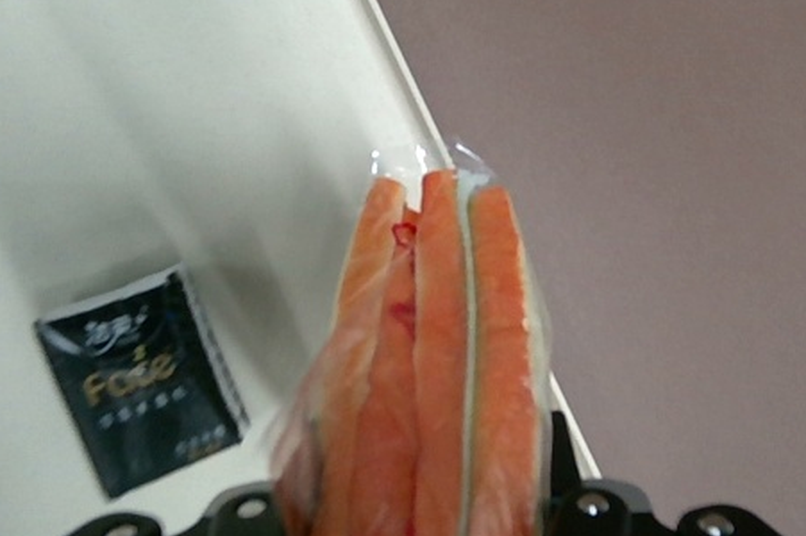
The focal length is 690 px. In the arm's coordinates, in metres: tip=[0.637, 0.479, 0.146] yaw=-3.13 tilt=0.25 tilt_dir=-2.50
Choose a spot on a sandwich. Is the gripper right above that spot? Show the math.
Sandwich: at (429, 401)
Where the gripper would land: (445, 441)
Offset right in the picture ≈ -0.007 m
Offset up in the picture ≈ 0.018 m
Picture right, in the arm's axes = (cos(yaw), sin(yaw)) = (cos(-3.13), sin(-3.13)) = (-1.000, -0.012)
Picture up, in the arm's axes = (-sin(yaw), cos(yaw)) = (0.012, -1.000)
Move = offset right * picture right + offset up * picture up = -0.007 * (-1.000, -0.012) + 0.018 * (0.012, -1.000) = (0.007, -0.018) m
Target = tip + move = (0.637, 0.479) + (0.007, -0.018) = (0.644, 0.461) m
Length of the move = sqrt(0.007^2 + (-0.018)^2) = 0.019 m
Lined up (within 0.02 m)? 0.019 < 0.02, so yes
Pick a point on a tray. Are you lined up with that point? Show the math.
Tray: at (108, 63)
Where the gripper would land: (445, 441)
Offset right in the picture ≈ -0.117 m
Offset up in the picture ≈ 0.115 m
Picture right, in the arm's axes = (cos(yaw), sin(yaw)) = (cos(-3.13), sin(-3.13)) = (-1.000, -0.012)
Picture up, in the arm's axes = (-sin(yaw), cos(yaw)) = (0.012, -1.000)
Move = offset right * picture right + offset up * picture up = -0.117 * (-1.000, -0.012) + 0.115 * (0.012, -1.000) = (0.118, -0.114) m
Target = tip + move = (0.637, 0.479) + (0.118, -0.114) = (0.755, 0.365) m
Length of the move = sqrt(0.118^2 + (-0.114)^2) = 0.164 m
Lined up (within 0.02 m)? 0.164 >= 0.02, so no
